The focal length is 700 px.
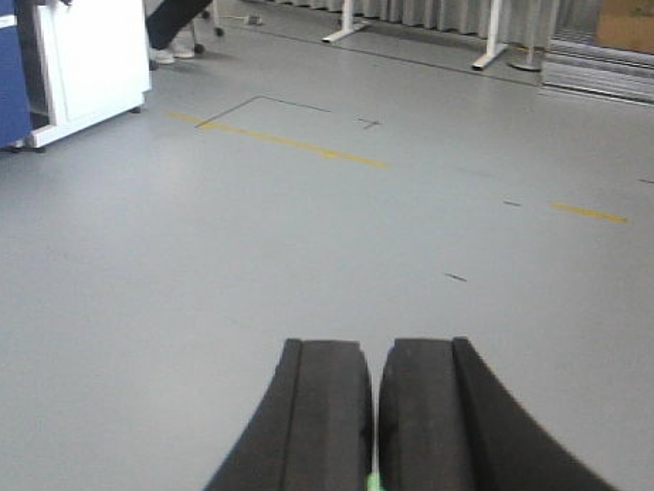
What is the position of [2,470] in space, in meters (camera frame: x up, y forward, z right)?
(-0.436, 1.453, -0.629)

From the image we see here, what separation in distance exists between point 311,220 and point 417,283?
0.487 meters

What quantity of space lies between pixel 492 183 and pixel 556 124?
0.861 meters

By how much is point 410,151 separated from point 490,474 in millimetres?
2917

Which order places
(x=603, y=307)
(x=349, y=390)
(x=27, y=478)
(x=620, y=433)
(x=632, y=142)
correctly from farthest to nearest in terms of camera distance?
(x=632, y=142) → (x=603, y=307) → (x=620, y=433) → (x=27, y=478) → (x=349, y=390)

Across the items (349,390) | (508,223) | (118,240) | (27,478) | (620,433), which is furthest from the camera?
(508,223)

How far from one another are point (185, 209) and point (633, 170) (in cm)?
184.0

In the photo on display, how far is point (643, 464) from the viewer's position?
1.498 meters

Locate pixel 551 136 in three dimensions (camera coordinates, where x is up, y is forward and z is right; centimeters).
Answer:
(50.4, 317.6, 104.1)

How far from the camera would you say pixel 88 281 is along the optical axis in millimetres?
2023

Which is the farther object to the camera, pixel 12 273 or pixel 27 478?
pixel 12 273

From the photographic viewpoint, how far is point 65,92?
278.0cm

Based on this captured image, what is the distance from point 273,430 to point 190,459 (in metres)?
1.479

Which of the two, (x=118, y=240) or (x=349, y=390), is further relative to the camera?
(x=118, y=240)

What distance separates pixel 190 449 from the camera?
1.509 meters

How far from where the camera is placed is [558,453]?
0.085 meters

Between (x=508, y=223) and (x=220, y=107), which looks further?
(x=220, y=107)

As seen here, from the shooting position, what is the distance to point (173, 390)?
65.16 inches

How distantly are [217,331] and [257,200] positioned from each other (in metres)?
0.744

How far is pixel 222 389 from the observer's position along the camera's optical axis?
5.457 feet

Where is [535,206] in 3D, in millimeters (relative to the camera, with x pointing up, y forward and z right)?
(144, 2546, 771)

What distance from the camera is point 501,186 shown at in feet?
8.788

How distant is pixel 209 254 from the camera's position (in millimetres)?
2170
